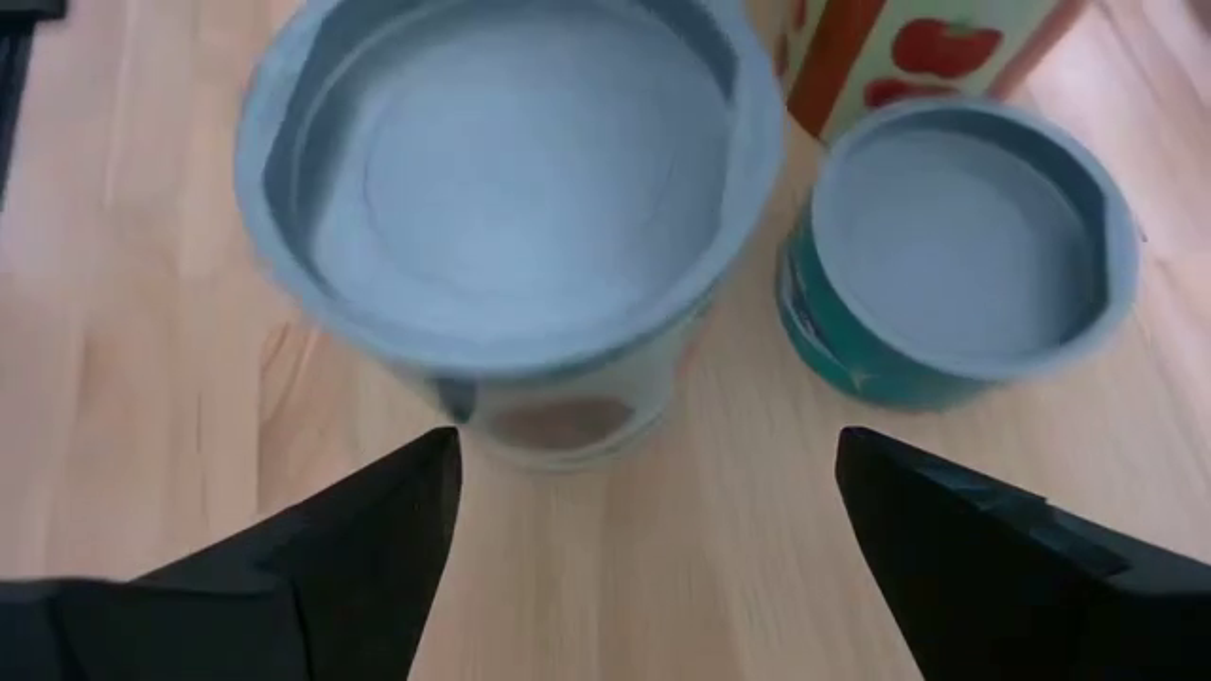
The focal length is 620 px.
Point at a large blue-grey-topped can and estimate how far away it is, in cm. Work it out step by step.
Pixel: (511, 180)
Opposite edges: (250, 234), (750, 234)
Size in the image = 750 − 250 = 500 px
Physical size ≈ 5.7 cm
Distance = focal length × physical size ÷ size in the image = 620 × 5.7 ÷ 500 = 7.1 cm
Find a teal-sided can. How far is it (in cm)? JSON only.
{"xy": [956, 256], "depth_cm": 12.7}
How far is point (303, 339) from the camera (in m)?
0.311
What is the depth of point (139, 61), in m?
0.374
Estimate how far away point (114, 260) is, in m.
0.330
